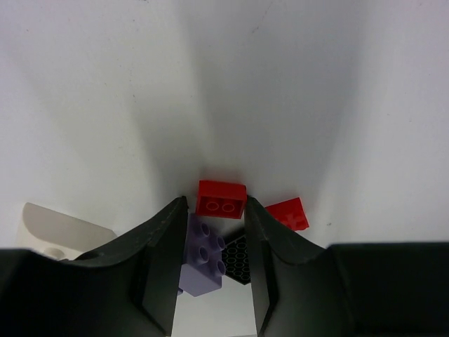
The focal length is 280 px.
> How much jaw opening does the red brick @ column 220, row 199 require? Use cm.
It's about 2.4 centimetres across.
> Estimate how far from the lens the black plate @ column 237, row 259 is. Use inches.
Somewhere near 7.1 inches.
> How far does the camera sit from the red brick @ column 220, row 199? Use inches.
5.5 inches.
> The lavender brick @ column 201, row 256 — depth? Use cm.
13.8 centimetres, roughly.
